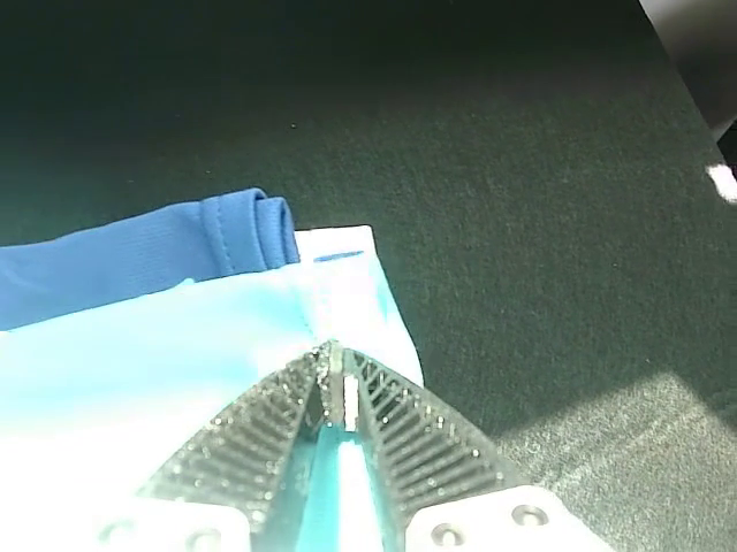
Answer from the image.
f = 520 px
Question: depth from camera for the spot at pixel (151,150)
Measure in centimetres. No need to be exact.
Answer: 23 cm.

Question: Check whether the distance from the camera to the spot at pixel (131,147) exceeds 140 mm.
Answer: Yes.

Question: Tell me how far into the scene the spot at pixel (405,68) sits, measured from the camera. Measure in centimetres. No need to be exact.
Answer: 27 cm.

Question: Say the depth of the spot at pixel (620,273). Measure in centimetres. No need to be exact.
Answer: 26 cm.

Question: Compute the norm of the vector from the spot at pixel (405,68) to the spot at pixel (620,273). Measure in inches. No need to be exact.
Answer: 6 in.

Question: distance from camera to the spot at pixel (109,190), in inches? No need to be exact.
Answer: 9 in.

